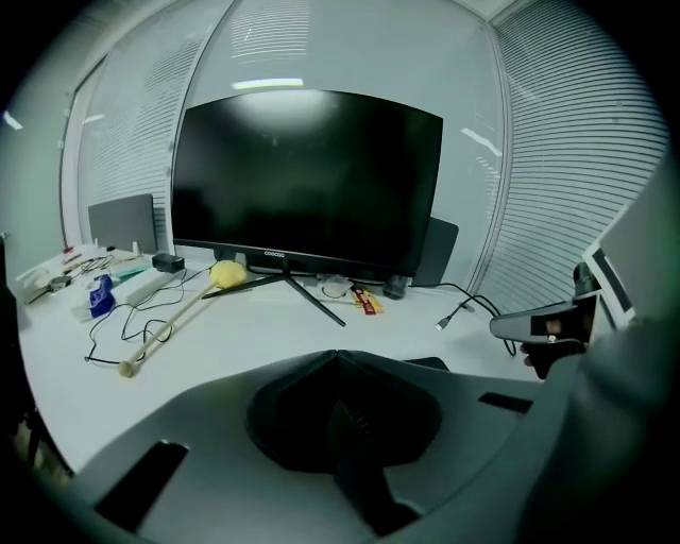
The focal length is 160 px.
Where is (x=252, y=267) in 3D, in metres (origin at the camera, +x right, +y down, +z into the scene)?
(-0.266, -0.018, 0.463)

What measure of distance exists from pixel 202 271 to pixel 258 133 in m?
0.394

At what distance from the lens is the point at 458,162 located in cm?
41.7

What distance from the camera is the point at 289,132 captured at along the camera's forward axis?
0.784 ft

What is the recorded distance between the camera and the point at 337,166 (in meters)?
0.263

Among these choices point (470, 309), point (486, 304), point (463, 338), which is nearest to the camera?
point (463, 338)

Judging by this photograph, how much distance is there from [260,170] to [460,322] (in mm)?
614

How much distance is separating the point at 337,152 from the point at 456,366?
18.31 inches

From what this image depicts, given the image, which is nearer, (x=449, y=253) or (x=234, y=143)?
(x=234, y=143)

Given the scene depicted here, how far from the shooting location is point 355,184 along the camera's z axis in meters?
0.275

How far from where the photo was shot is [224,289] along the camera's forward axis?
1.090 ft

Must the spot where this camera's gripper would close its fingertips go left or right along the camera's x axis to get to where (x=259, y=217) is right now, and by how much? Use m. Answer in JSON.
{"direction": "left", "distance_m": 0.165}

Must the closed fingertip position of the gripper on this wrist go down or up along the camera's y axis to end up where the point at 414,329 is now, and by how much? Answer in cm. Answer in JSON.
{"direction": "down", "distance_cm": 7.6}

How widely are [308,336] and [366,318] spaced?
139mm

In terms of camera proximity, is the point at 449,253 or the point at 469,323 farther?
the point at 449,253

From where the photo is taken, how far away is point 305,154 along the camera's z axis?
255 mm

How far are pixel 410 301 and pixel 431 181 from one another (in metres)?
0.327

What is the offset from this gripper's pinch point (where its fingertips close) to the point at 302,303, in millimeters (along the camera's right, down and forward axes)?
(-90, 17, 250)

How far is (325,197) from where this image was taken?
28.3 cm

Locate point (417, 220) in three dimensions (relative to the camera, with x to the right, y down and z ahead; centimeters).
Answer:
(16.0, -10.6, 29.5)

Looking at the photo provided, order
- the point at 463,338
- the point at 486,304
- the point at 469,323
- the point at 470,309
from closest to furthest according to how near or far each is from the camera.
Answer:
the point at 463,338 → the point at 469,323 → the point at 470,309 → the point at 486,304

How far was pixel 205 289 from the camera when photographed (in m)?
0.288

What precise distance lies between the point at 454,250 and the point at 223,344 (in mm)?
754

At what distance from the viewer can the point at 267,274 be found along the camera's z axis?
432mm

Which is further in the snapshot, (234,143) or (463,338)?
(463,338)

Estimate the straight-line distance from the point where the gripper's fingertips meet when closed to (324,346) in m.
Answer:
0.168

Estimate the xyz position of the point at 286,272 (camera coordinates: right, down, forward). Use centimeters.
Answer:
(-13.8, -0.1, 41.7)
